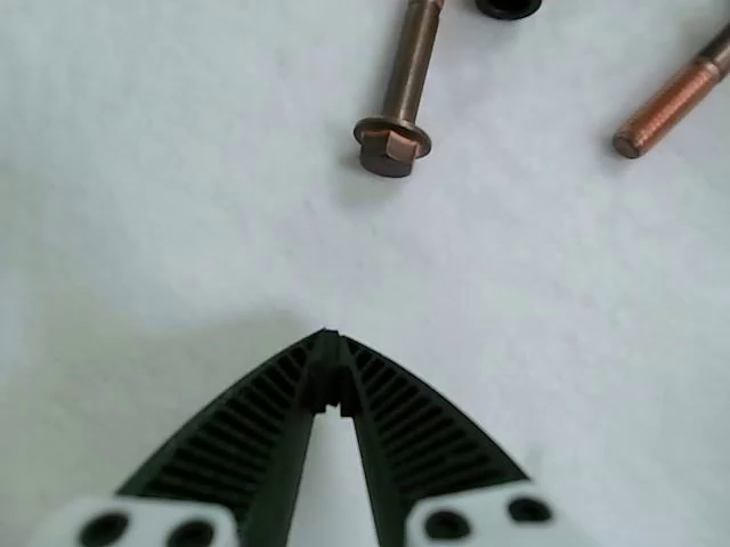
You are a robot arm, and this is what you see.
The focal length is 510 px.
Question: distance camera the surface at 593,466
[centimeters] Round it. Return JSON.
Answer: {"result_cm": 13}

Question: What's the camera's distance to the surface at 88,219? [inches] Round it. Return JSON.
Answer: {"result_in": 6}

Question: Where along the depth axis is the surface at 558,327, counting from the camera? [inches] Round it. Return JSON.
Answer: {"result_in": 5}

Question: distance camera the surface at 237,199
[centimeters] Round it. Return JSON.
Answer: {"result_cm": 14}

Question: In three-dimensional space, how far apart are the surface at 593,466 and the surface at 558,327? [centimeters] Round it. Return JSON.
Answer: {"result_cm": 4}

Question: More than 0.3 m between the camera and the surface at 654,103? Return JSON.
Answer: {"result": false}

